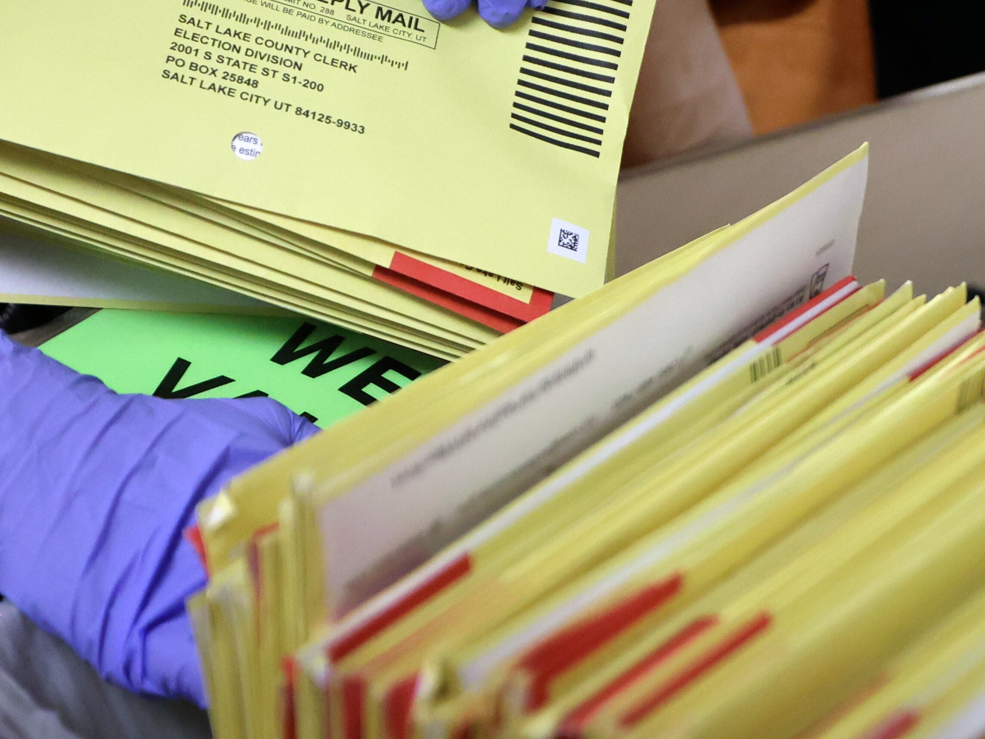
Query: From where this photo was taken, how far away is the green paper sign? Give it in cm.
Result: About 64.8 cm.
Query: In three-dimensional space, how far apart are the green paper sign at (237, 358) and the yellow envelope at (250, 9)? Give it in cm.
Result: About 13.0 cm.
